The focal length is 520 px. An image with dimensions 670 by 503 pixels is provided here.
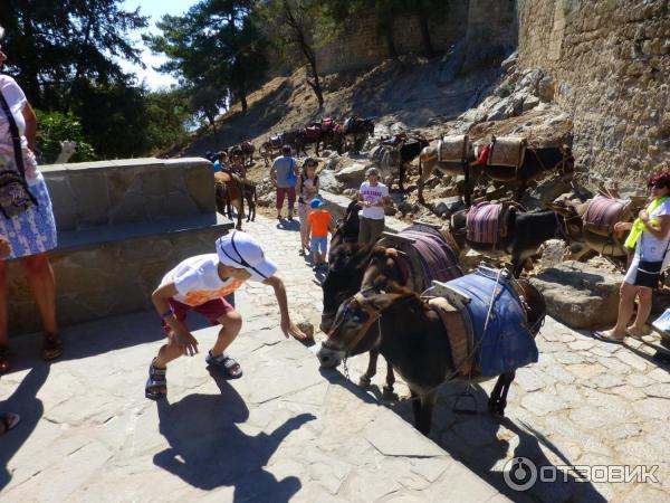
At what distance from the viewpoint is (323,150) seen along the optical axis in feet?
70.8

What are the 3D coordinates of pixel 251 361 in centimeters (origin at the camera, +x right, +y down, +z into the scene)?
(-58, 76, 362)

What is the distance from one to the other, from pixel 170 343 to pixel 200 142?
118ft

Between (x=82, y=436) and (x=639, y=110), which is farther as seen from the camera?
(x=639, y=110)

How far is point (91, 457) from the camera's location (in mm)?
2693

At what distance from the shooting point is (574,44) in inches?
453

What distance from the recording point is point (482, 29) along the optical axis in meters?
23.4

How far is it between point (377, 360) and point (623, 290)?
8.55ft

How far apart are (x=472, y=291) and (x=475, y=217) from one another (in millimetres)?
3252

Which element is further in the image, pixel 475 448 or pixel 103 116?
pixel 103 116

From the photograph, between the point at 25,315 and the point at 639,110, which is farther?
the point at 639,110

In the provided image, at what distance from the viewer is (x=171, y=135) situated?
29.0 metres

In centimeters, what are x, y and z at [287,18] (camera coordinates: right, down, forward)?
(-277, -1357, 3045)

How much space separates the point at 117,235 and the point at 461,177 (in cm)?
954

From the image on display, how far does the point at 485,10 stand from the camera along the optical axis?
75.3ft

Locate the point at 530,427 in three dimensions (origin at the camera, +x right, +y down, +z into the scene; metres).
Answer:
(1.50, 1.35, 4.01)

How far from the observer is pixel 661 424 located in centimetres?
404

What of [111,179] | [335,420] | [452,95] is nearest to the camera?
[335,420]

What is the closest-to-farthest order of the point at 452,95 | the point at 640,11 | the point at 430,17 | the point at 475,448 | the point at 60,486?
the point at 60,486 < the point at 475,448 < the point at 640,11 < the point at 452,95 < the point at 430,17

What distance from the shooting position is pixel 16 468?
8.51 feet

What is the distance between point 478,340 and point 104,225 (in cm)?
325

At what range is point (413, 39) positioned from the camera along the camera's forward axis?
99.1 feet

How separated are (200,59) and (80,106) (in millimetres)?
14446
